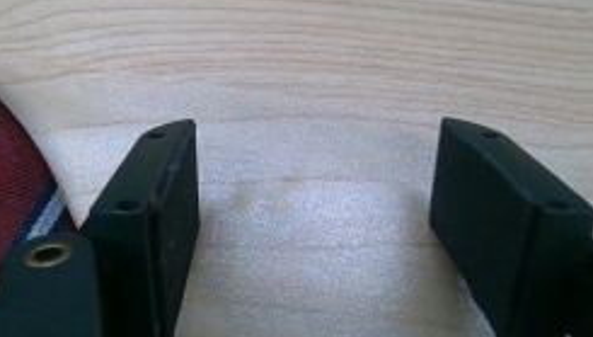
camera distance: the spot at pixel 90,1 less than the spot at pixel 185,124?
no
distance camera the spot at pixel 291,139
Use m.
0.120 m
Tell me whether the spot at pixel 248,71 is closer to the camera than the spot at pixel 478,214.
no
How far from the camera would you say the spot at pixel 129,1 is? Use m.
0.137 m
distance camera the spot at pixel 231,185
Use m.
0.114 m
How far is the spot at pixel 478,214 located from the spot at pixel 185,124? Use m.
0.052 m
